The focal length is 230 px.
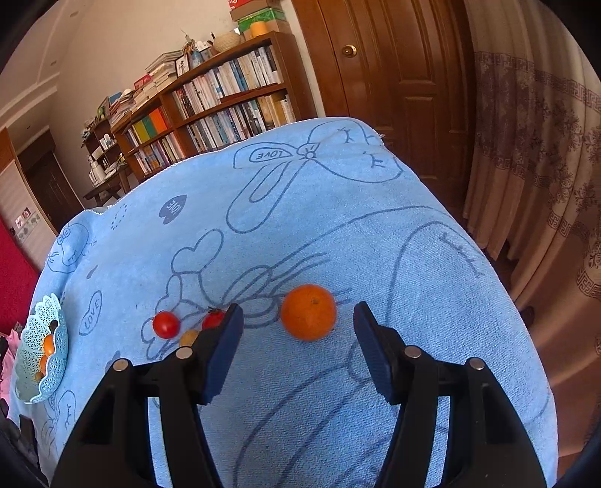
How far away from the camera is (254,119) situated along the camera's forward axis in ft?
3.53

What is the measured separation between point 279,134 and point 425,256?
1.170ft

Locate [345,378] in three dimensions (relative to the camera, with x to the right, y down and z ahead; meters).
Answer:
(0.030, 0.086, 0.132)

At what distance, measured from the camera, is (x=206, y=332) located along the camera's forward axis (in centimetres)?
8.6

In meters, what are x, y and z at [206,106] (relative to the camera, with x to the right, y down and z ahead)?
(-0.531, -0.811, 1.076)

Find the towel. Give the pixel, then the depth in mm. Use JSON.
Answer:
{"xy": [338, 210], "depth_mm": 242}

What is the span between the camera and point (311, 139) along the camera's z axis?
14.91 inches

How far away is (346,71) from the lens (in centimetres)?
89.0

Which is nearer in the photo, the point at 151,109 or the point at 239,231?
the point at 239,231

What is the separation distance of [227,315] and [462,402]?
10.3 centimetres

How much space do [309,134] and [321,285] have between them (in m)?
0.31

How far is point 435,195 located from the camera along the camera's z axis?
3.817ft

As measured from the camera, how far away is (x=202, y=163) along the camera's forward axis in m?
0.43

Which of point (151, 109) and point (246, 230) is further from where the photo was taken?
point (151, 109)

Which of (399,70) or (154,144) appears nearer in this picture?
(399,70)

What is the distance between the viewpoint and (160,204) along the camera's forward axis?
1.262 feet

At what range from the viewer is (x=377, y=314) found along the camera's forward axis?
0.515ft

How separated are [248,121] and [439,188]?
1137mm
